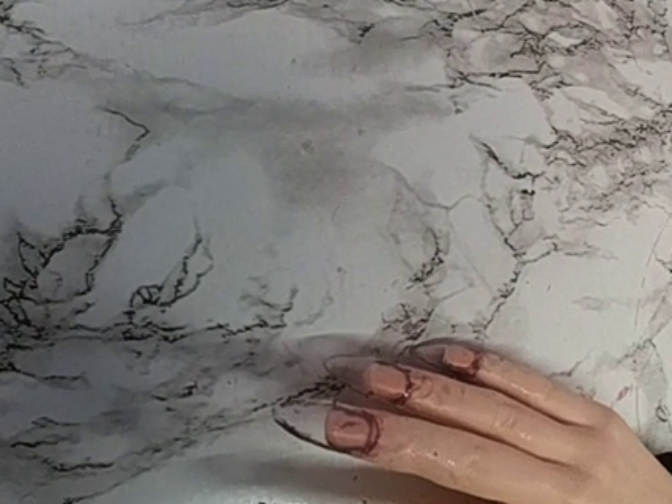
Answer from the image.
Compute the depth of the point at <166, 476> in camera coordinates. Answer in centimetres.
13.7 cm
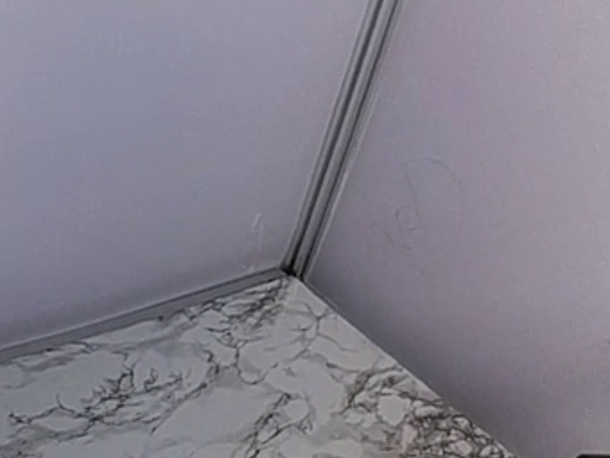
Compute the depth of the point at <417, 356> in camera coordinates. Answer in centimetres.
83.2 cm
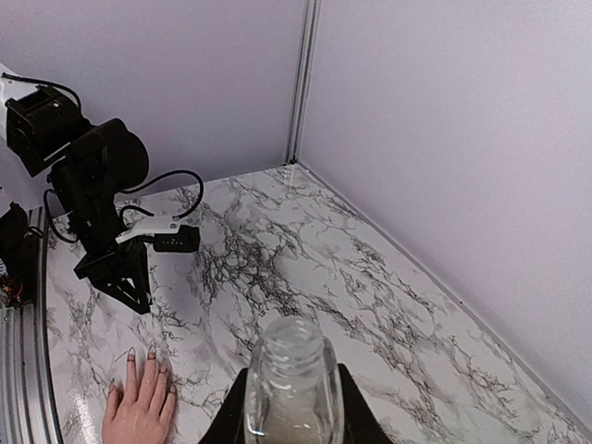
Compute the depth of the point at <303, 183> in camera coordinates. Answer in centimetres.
85.9 cm
